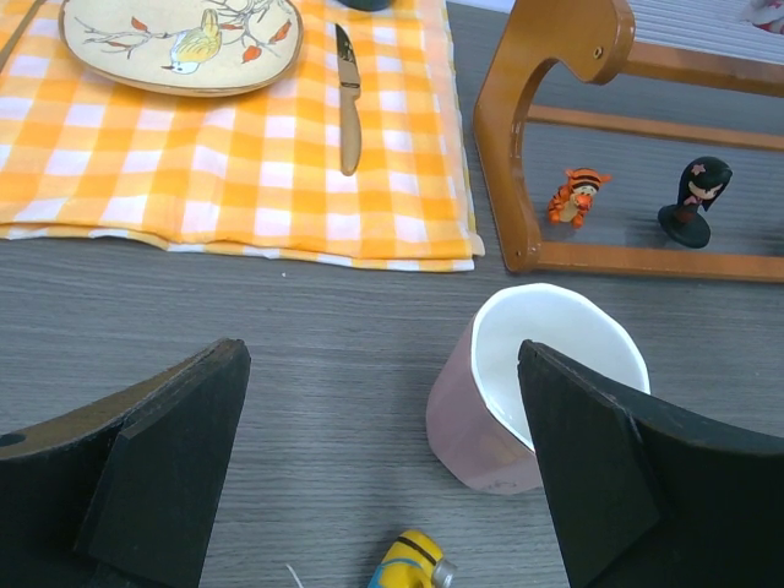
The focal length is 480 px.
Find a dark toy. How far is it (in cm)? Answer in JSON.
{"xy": [706, 177], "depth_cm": 37.0}
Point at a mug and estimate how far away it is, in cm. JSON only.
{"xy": [478, 423], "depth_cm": 19.6}
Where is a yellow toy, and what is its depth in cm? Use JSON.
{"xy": [412, 564], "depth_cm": 22.8}
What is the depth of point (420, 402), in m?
0.300
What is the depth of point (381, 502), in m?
0.265
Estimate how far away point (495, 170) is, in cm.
39.5
